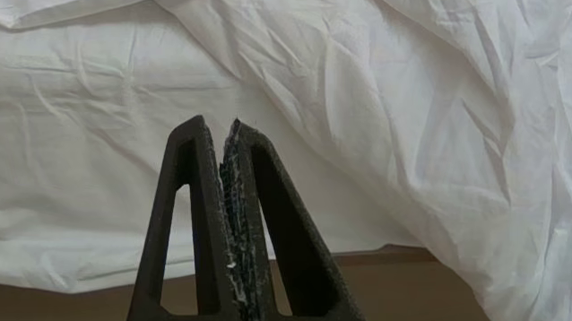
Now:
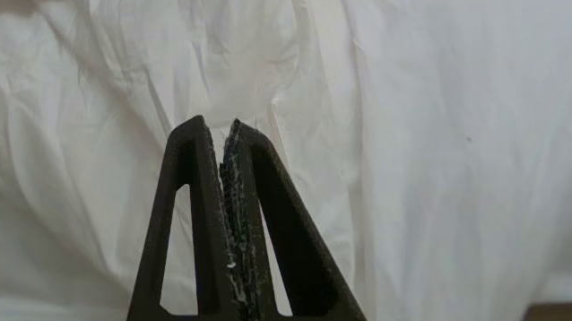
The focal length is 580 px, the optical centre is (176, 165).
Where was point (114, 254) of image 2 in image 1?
[414, 173]
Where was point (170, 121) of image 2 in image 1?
[495, 52]
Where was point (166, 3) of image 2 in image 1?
out of view
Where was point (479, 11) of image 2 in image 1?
out of view
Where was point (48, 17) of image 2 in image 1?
out of view
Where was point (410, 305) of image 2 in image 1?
out of view
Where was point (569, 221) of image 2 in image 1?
out of view
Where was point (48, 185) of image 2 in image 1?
[358, 112]
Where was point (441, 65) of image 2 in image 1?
out of view
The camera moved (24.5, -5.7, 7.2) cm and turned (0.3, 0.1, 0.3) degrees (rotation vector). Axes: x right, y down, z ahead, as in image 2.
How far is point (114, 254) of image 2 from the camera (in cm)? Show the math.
In image 1: (414, 173)
Lens distortion: small
With the camera's turn undone = (414, 173) rotated by (-0.3, -0.1, -0.3) degrees = (413, 175)
Shift in x = 413 - 114 = 299 px
Pixels from centre = 413 - 176 = 237 px
Depth = (focal length · move right - pixels from centre · move ahead) / shift = (580 · 24.5 - 237 · 7.2) / 299 = (14210 - 1706.4) / 299 = 12503.6 / 299 = 41.8 cm
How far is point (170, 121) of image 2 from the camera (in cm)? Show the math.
In image 1: (495, 52)
Lens distortion: small
With the camera's turn undone = (495, 52) rotated by (-0.3, -0.1, -0.3) degrees = (493, 54)
Shift in x = 493 - 170 = 323 px
Pixels from centre = 493 - 176 = 317 px
Depth = (focal length · move right - pixels from centre · move ahead) / shift = (580 · 24.5 - 317 · 7.2) / 323 = (14210 - 2282.4) / 323 = 11927.6 / 323 = 36.9 cm
